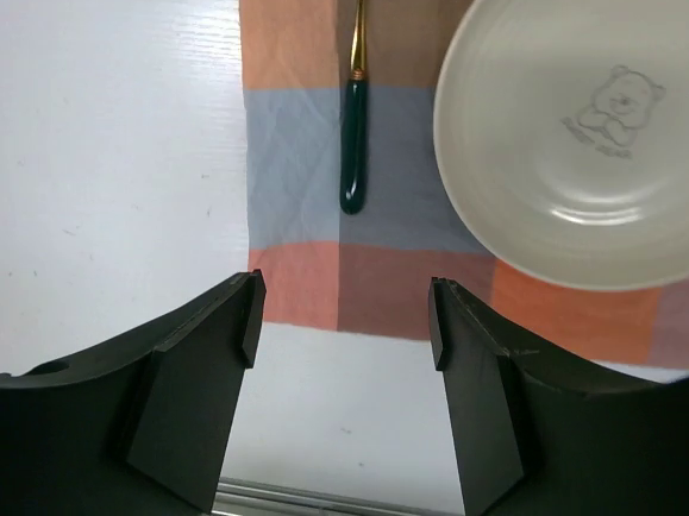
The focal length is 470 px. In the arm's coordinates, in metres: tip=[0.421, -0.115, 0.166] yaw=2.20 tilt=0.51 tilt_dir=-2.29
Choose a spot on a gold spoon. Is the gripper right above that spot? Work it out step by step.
Gold spoon: at (355, 170)
Spot straight below the gripper: (383, 172)
Gap right in the picture ≈ -0.017 m
Gap up in the picture ≈ 0.002 m
Picture right, in the arm's axes = (cos(yaw), sin(yaw)) = (cos(2.20), sin(2.20)) = (-0.589, 0.808)
Picture up, in the arm's axes = (-sin(yaw), cos(yaw)) = (-0.808, -0.589)
Move = gap right × picture right + gap up × picture up = -0.017 × (-0.589, 0.808) + 0.002 × (-0.808, -0.589) = (0.008, -0.015) m
Goal = tip + move = (0.421, -0.115) + (0.008, -0.015) = (0.429, -0.130) m
Distance to move = √(0.008² + (-0.015)²) = 0.017 m
Lined up (within 0.02 m)? 0.017 < 0.02, so yes
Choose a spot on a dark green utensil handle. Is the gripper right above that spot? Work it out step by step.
Dark green utensil handle: at (355, 106)
Spot straight below the gripper: (383, 172)
Gap right in the picture ≈ -0.017 m
Gap up in the picture ≈ 0.040 m
Picture right, in the arm's axes = (cos(yaw), sin(yaw)) = (cos(2.20), sin(2.20)) = (-0.589, 0.808)
Picture up, in the arm's axes = (-sin(yaw), cos(yaw)) = (-0.808, -0.589)
Move = gap right × picture right + gap up × picture up = -0.017 × (-0.589, 0.808) + 0.040 × (-0.808, -0.589) = (-0.022, -0.037) m
Goal = tip + move = (0.421, -0.115) + (-0.022, -0.037) = (0.399, -0.152) m
Distance to move = √((-0.022)² + (-0.037)²) = 0.043 m
Lined up (within 0.02 m)? 0.043 ≥ 0.02, so no
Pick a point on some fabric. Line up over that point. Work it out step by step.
Fabric: at (342, 272)
Spot straight below the gripper: (383, 172)
Gap right in the picture ≈ -0.027 m
Gap up in the picture ≈ -0.073 m
Picture right, in the arm's axes = (cos(yaw), sin(yaw)) = (cos(2.20), sin(2.20)) = (-0.589, 0.808)
Picture up, in the arm's axes = (-sin(yaw), cos(yaw)) = (-0.808, -0.589)
Move = gap right × picture right + gap up × picture up = -0.027 × (-0.589, 0.808) + (-0.073) × (-0.808, -0.589) = (0.075, 0.021) m
Goal = tip + move = (0.421, -0.115) + (0.075, 0.021) = (0.496, -0.094) m
Distance to move = √(0.075² + 0.021²) = 0.078 m
Already lined up (within 0.02 m)? 0.078 ≥ 0.02, so no
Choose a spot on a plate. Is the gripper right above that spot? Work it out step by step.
Plate: at (588, 123)
Spot straight below the gripper: (383, 172)
Gap right in the picture ≈ 0.112 m
Gap up in the picture ≈ 0.033 m
Picture right, in the arm's axes = (cos(yaw), sin(yaw)) = (cos(2.20), sin(2.20)) = (-0.589, 0.808)
Picture up, in the arm's axes = (-sin(yaw), cos(yaw)) = (-0.808, -0.589)
Move = gap right × picture right + gap up × picture up = 0.112 × (-0.589, 0.808) + 0.033 × (-0.808, -0.589) = (-0.093, 0.071) m
Goal = tip + move = (0.421, -0.115) + (-0.093, 0.071) = (0.328, -0.044) m
Distance to move = √((-0.093)² + 0.071²) = 0.117 m
Lined up (within 0.02 m)? 0.117 ≥ 0.02, so no
